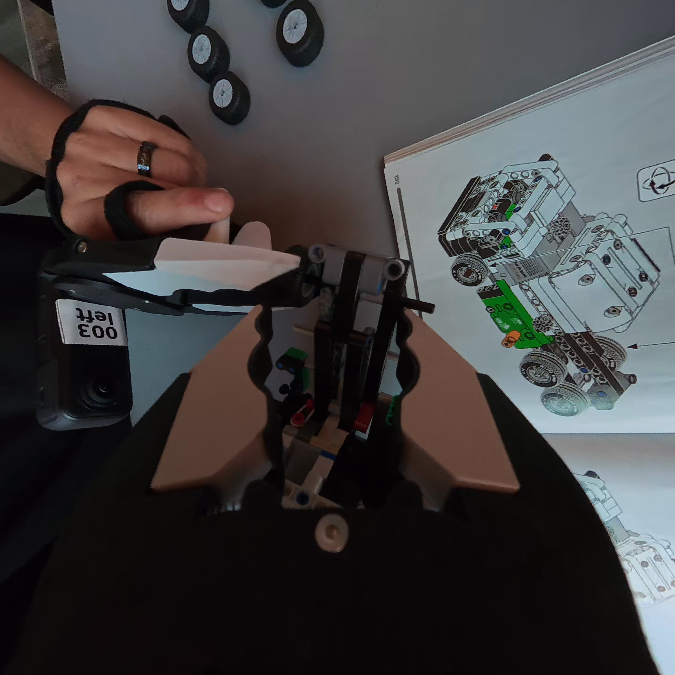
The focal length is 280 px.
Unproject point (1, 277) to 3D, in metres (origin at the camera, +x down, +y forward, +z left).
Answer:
(-0.058, 0.273, 0.324)

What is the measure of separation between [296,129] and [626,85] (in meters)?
0.186

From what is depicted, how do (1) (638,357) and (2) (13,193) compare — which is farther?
(2) (13,193)

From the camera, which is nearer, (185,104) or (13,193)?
(185,104)

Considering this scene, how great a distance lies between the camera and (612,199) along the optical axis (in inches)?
5.79

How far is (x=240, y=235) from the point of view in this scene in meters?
0.184

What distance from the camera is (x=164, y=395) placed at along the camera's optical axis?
0.082 metres

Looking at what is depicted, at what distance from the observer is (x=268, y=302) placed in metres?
0.161

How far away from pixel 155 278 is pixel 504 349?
0.194 metres

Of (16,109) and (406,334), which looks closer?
(406,334)

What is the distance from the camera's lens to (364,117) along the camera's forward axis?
0.189 metres

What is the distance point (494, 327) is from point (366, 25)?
0.206 meters

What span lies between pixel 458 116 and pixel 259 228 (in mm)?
138

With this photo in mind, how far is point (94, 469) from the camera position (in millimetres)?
319

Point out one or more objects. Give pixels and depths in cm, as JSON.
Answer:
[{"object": "part-built lego truck", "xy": [352, 328], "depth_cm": 13.0}, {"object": "wheel", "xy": [306, 287], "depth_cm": 14.0}, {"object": "open instruction booklet", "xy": [547, 292], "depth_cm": 16.2}, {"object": "grey table", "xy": [328, 146], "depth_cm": 20.1}]

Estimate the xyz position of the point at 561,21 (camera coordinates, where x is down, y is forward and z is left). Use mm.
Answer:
(-162, 146, -115)

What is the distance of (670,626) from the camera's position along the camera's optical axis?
0.171m

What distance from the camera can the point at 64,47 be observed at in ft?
0.907
